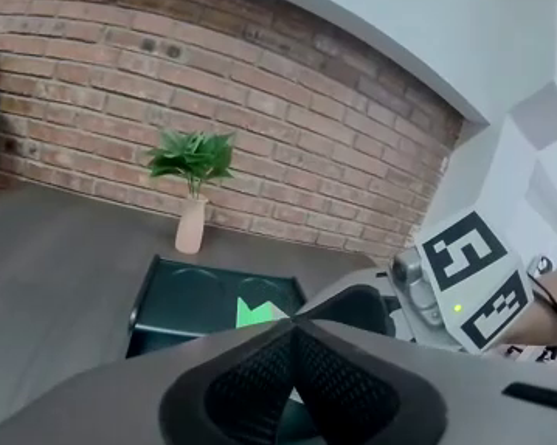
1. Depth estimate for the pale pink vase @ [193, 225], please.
52.1 cm
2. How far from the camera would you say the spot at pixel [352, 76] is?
63.1 cm
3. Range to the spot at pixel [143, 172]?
61.3 cm
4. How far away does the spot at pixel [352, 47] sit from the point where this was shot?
59.0 cm
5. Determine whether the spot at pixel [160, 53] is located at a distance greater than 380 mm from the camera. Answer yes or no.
yes
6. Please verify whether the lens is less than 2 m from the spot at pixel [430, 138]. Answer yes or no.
yes
